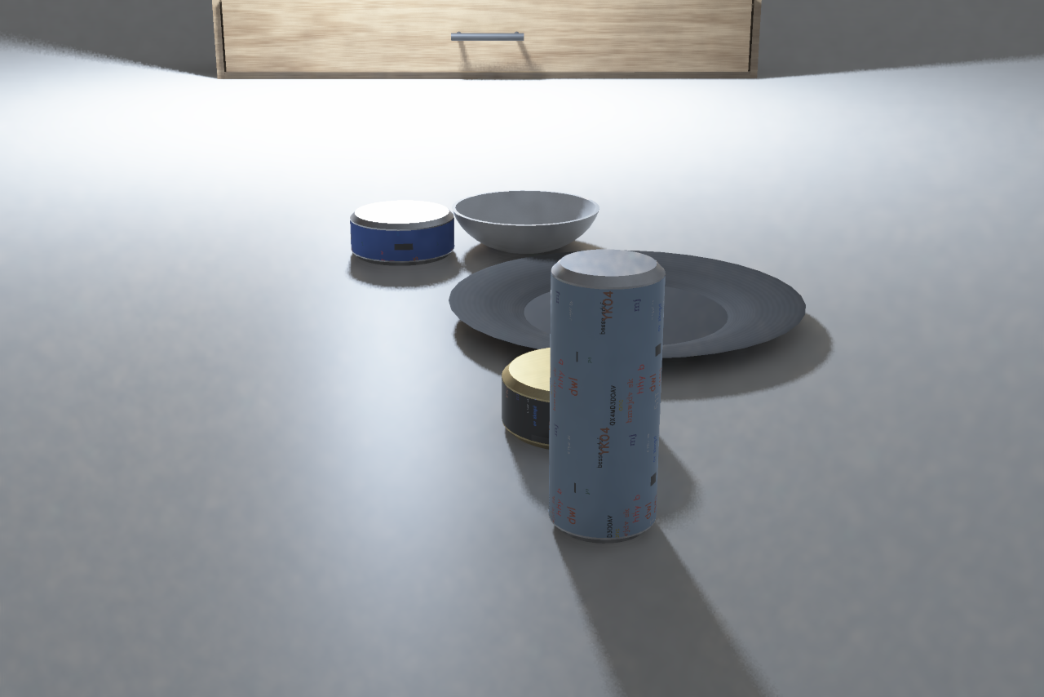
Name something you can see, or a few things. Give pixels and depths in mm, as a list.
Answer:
- can (605,393): 643 mm

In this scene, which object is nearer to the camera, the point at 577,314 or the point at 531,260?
the point at 577,314

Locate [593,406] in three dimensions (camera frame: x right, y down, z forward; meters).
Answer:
(0.033, 0.027, 0.646)

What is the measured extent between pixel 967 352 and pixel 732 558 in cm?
34.9

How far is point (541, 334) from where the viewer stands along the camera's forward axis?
94.1cm

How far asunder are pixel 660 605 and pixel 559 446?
92mm

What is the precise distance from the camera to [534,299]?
1.026 m

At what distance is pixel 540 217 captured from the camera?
3.996 feet

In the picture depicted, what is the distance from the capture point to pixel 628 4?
6.524 ft

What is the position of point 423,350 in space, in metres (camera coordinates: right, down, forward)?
(-0.065, 0.001, 0.932)

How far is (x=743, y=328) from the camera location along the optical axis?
944mm

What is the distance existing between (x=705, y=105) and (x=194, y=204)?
77.0 centimetres

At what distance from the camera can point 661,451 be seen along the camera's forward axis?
776 mm

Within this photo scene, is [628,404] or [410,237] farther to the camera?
[410,237]

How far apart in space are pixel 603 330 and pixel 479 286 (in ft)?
1.307

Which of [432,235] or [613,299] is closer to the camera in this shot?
[613,299]

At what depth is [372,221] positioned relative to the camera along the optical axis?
1115 millimetres

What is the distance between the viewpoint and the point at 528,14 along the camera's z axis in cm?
199.1
